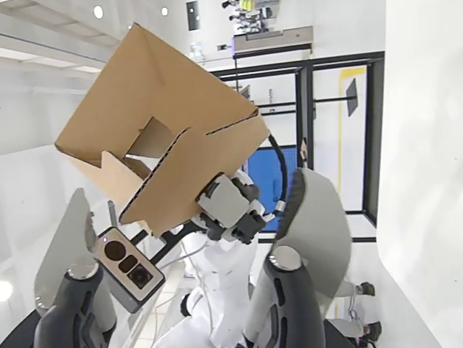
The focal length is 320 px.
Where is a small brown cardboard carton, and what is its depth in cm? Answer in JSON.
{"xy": [153, 103], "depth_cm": 16.7}
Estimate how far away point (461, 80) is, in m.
0.315
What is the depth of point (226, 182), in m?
0.171
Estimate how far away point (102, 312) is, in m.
0.093
